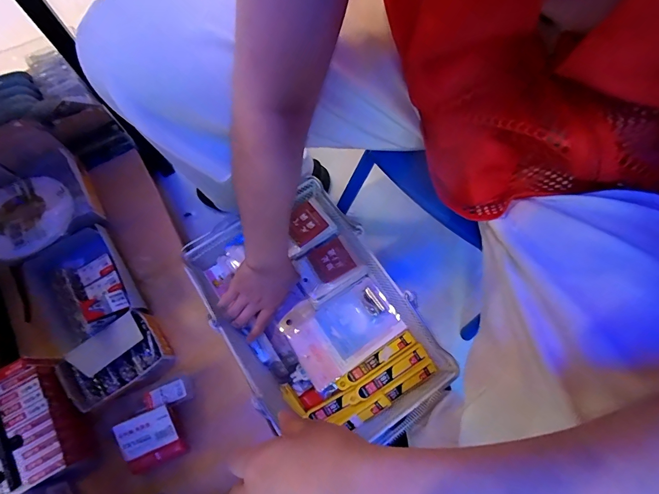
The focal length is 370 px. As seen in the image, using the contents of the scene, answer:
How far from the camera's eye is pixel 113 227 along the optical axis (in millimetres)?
612

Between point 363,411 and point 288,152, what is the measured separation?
14.61 inches

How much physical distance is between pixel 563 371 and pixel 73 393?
1.889 feet

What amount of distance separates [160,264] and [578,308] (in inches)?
22.89

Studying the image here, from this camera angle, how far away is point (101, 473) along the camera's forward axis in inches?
20.05

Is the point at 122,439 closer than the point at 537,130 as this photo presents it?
No

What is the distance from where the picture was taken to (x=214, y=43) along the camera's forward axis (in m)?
0.316

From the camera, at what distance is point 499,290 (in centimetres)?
35.3

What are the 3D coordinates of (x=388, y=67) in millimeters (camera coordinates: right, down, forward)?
(55, -169, 348)

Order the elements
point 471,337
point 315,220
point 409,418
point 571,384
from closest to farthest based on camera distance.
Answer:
point 571,384 < point 409,418 < point 315,220 < point 471,337

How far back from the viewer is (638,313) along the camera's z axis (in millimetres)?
234

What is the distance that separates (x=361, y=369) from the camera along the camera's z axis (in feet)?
1.739

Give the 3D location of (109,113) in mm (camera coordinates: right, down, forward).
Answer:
(-360, -218, 603)

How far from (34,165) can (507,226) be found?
2.263 ft

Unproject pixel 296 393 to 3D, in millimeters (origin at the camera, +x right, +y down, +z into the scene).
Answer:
(-51, 222, 559)

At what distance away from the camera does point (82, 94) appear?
2.024 feet

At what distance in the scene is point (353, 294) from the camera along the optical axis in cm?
56.8

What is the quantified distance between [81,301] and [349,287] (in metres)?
0.409

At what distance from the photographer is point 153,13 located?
291mm

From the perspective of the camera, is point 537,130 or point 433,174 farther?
point 433,174

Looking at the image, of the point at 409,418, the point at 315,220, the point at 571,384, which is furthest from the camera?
the point at 315,220

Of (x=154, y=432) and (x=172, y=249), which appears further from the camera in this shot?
(x=172, y=249)

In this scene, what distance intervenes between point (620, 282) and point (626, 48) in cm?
15.0
